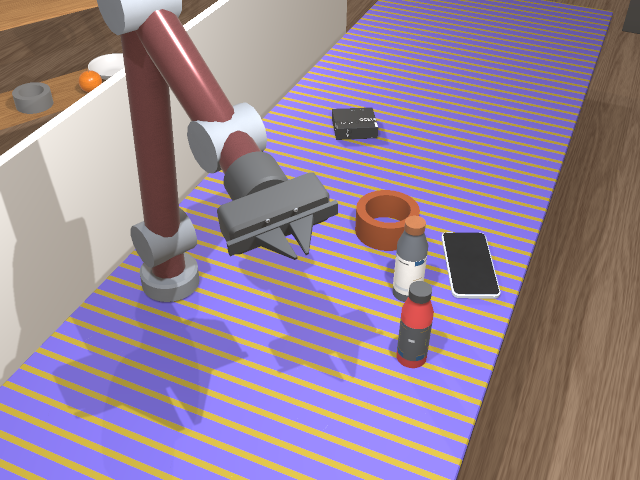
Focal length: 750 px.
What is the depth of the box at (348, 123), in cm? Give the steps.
Physical size ≈ 8.7 cm
Opposite edges: (333, 124), (376, 122)
Apparent size = √((376 − 333)² + (124 − 122)²) = 43 px
Distance = focal length × physical size / apparent size = 750 × 8.7 / 43 = 151.7 cm
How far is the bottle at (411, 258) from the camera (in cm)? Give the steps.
Physical size ≈ 4.4 cm
Opposite edges: (396, 257), (426, 260)
Apparent size = √((426 − 396)² + (260 − 257)²) = 30 px
Distance = focal length × physical size / apparent size = 750 × 4.4 / 30 = 110.0 cm
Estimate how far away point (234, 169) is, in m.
0.849
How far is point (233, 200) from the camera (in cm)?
85.3
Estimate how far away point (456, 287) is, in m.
1.160
